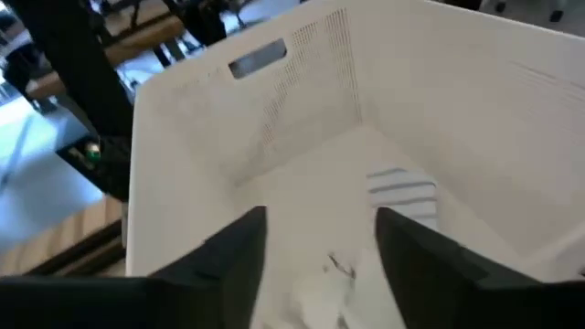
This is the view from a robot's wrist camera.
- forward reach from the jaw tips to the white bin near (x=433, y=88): 22.3 cm
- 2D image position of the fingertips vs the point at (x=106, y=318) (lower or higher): higher
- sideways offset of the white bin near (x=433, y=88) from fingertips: right by 13.5 cm
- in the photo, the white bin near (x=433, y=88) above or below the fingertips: above
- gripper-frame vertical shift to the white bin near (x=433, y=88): up by 2.8 cm
